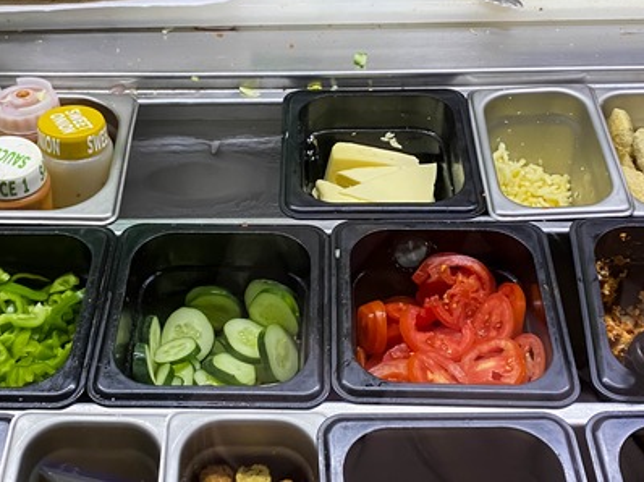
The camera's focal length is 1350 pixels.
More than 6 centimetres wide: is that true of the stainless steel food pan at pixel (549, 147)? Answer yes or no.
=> Yes.
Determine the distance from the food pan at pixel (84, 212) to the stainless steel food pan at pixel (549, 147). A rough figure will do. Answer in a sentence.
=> In the real scene, the food pan at pixel (84, 212) and the stainless steel food pan at pixel (549, 147) are separated by 38 centimetres, point to point.
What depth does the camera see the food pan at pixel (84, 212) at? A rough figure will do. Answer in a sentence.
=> The camera is separated from the food pan at pixel (84, 212) by 97 centimetres.
